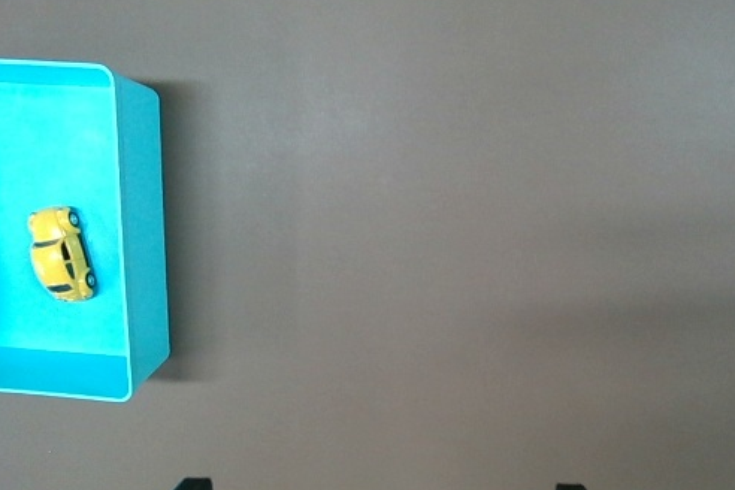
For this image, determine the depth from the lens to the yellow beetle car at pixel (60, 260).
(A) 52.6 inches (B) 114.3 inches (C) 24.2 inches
C
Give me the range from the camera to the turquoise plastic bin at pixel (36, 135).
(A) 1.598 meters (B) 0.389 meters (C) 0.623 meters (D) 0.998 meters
C
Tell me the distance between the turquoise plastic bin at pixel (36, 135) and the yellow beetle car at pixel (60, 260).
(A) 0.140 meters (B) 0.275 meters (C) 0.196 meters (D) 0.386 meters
A
